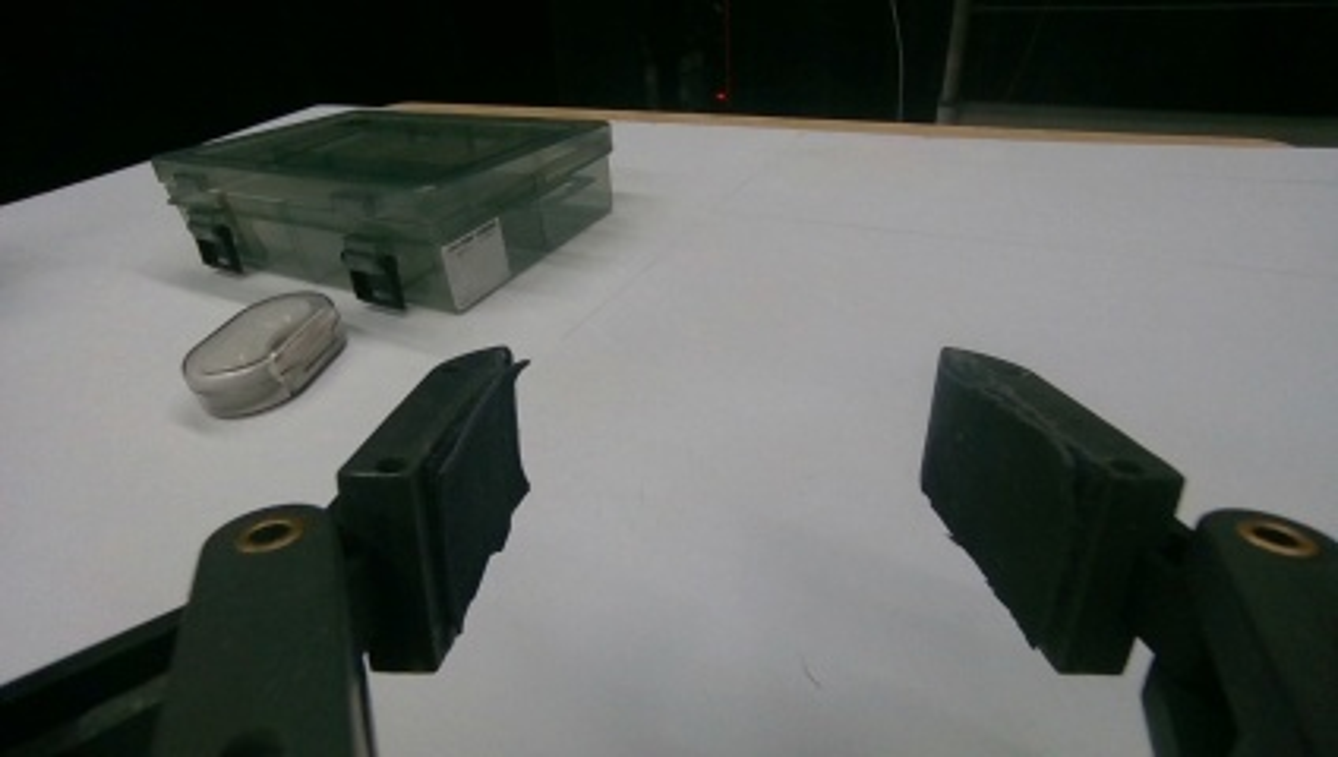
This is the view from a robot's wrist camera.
the small oval silver case @ (257, 361) measured width (m)	0.058
